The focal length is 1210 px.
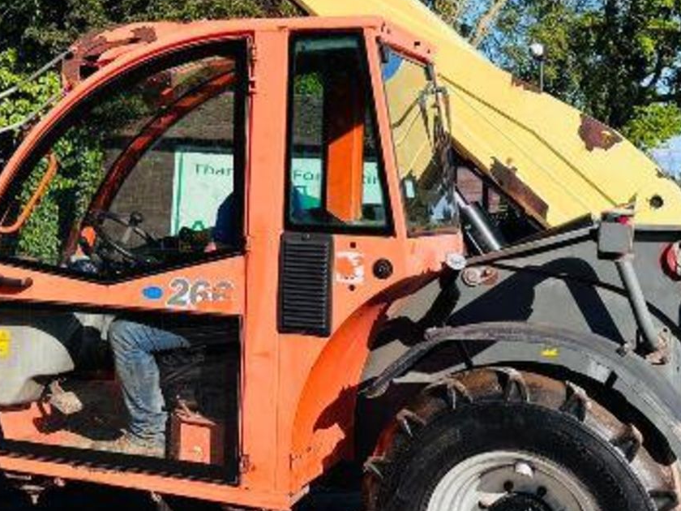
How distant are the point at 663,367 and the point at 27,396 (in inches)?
108

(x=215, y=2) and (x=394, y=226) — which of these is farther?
(x=215, y=2)

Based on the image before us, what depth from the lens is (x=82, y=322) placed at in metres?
5.31

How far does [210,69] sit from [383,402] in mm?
1618

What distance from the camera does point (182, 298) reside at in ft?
16.2

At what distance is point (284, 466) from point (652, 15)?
1424 inches

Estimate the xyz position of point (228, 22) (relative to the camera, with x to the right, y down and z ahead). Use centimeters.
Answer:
(-47, -99, 507)

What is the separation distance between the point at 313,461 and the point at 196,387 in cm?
57

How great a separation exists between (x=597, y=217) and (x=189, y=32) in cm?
194

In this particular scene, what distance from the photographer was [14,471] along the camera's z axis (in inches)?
212

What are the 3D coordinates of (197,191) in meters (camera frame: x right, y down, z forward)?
(-0.66, -0.30, 5.55)

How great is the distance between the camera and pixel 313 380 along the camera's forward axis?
488 cm

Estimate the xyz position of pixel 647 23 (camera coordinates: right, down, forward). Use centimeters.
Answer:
(951, -729, 3876)

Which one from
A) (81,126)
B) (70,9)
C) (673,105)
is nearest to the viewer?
(81,126)

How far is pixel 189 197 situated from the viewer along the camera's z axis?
5.62 metres

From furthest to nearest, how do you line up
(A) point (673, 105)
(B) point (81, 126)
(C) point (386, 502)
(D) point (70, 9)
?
(A) point (673, 105) → (D) point (70, 9) → (B) point (81, 126) → (C) point (386, 502)

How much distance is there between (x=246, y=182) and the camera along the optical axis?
487 cm

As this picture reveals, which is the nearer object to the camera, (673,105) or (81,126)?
(81,126)

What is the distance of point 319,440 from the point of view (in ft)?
16.6

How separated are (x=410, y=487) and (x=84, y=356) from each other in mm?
1689

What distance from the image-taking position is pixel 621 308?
193 inches

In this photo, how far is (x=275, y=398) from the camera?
4860mm
